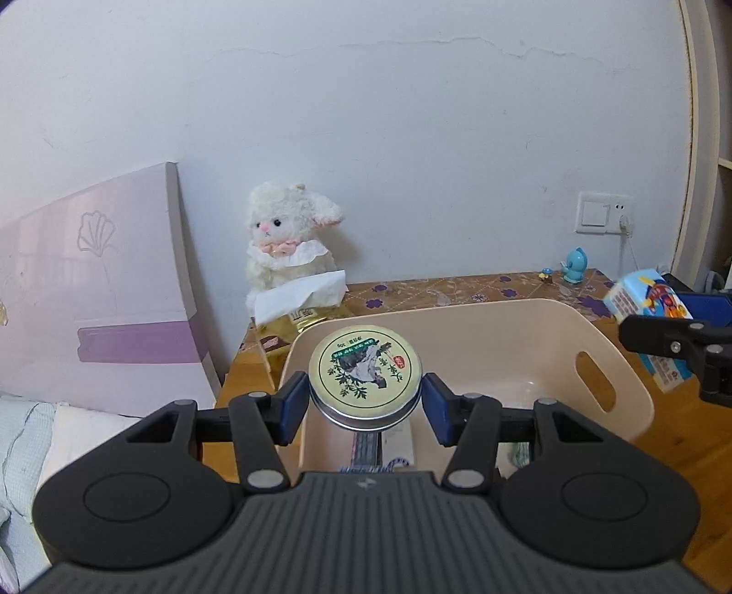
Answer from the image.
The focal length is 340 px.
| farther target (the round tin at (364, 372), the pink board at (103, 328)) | the pink board |
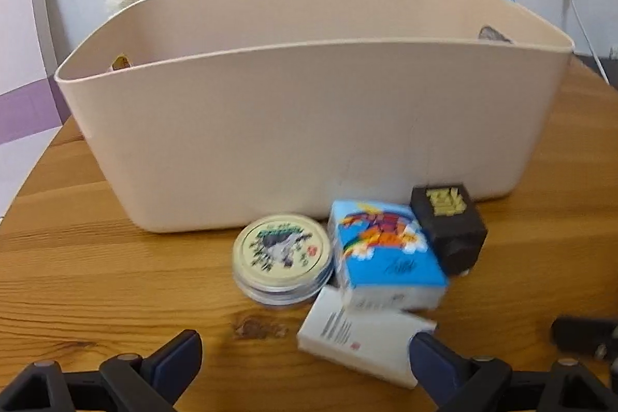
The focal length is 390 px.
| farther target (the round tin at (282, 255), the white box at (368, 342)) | the round tin |
